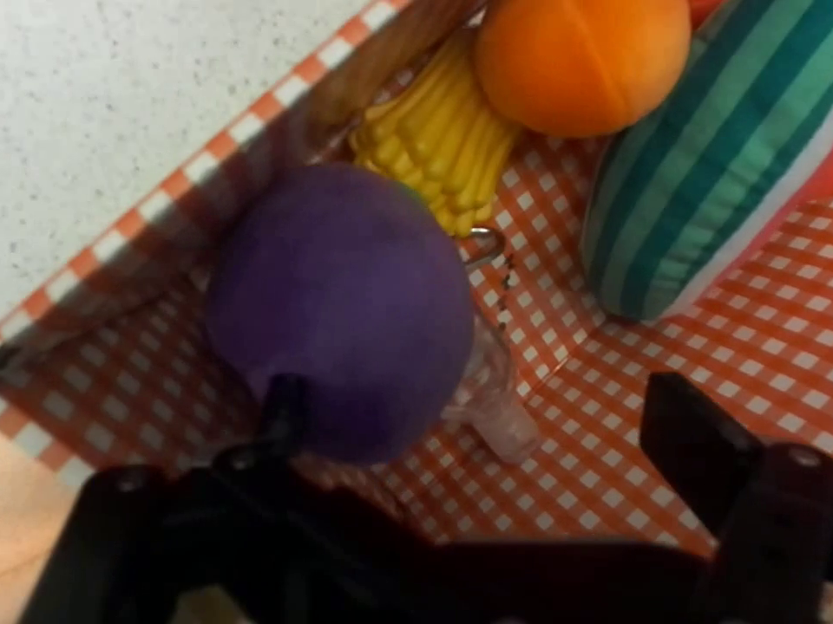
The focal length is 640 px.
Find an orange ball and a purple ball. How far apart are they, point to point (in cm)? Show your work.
Orange ball: pixel (583, 64), depth ≈ 16.6 cm
Purple ball: pixel (344, 286), depth ≈ 14.9 cm
Difference across the image ≈ 8.5 cm
Depth difference = 16.6 − 14.9 = 1.7 cm
Total distance = √(difference across the image² + depth difference²) = √(8.5² + 1.7²) = 8.7 cm
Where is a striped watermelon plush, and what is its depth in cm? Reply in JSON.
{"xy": [725, 147], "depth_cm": 17.8}
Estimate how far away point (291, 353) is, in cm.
15.1
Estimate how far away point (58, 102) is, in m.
0.190
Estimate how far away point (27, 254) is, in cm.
20.0
